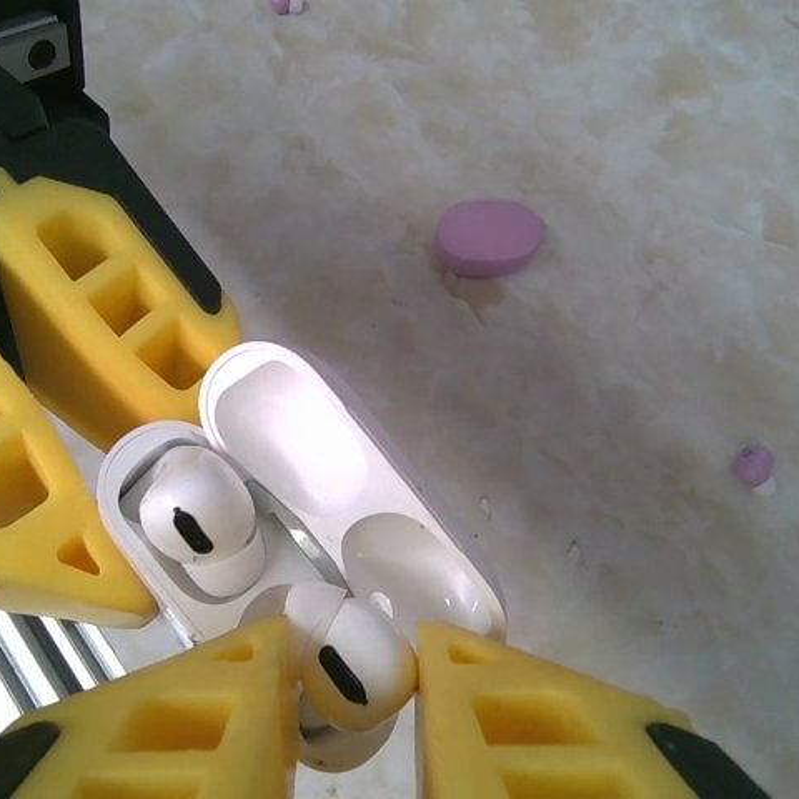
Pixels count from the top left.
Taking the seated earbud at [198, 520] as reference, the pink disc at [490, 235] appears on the right side in the photo.
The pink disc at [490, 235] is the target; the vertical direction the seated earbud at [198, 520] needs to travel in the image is up.
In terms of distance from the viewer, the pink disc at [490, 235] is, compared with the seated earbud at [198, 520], farther.
